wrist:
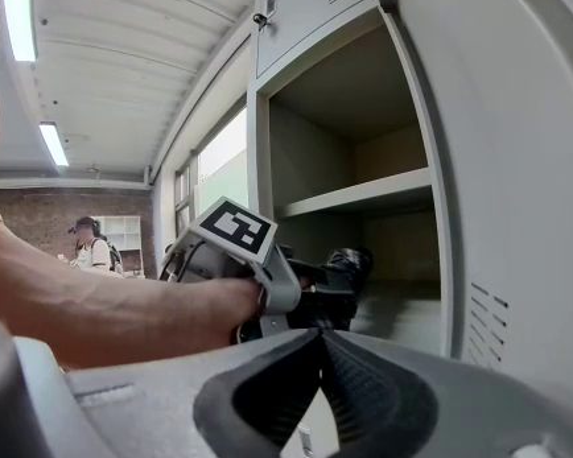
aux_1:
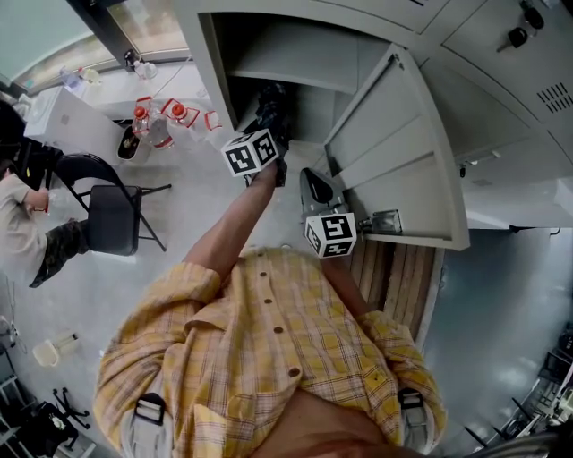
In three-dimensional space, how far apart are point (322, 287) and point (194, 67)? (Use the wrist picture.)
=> 2508 millimetres.
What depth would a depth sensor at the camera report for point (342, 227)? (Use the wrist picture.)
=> 505 millimetres.
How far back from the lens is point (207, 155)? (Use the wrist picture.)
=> 2556 millimetres.
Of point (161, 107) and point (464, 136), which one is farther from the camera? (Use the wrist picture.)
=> Point (161, 107).
